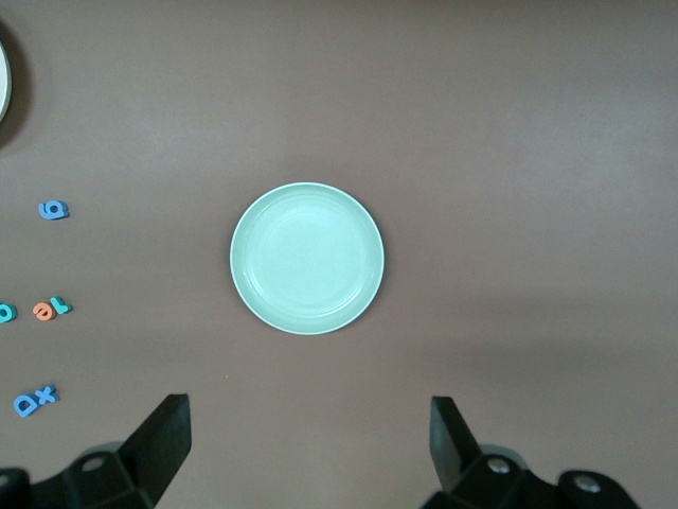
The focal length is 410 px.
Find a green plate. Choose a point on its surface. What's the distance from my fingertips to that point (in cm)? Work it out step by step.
Where the fingertips would meet: pixel (314, 405), depth ≈ 16.4 cm
Green plate: pixel (307, 248), depth ≈ 54.4 cm
Ahead = object depth - fingertip depth = 54.4 - 16.4 = 38.0 cm
Right of the fingertips ≈ -3.4 cm
Down from the fingertips ≈ -7.0 cm
Straight-line distance = √(ahead² + right² + down²) = √(38.0² + (-3.4)² + (-7.0)²) = 38.8 cm
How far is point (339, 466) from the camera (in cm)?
58.9
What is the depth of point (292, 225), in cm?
54.0
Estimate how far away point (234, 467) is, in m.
0.596
